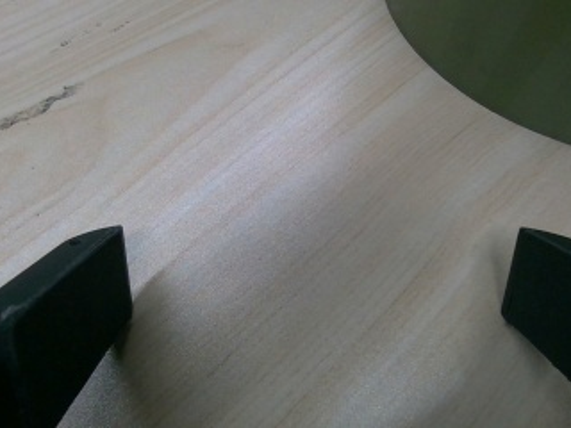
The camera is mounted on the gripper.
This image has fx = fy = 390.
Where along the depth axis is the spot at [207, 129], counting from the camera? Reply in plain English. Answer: Its depth is about 0.123 meters.
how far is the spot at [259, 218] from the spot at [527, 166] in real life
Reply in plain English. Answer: It comes to 0.083 meters.
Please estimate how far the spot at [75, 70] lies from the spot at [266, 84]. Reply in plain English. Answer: They're about 0.067 meters apart.
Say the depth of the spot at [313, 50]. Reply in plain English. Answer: The depth is 0.139 meters.
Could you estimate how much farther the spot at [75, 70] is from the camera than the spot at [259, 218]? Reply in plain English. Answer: Approximately 0.024 meters.
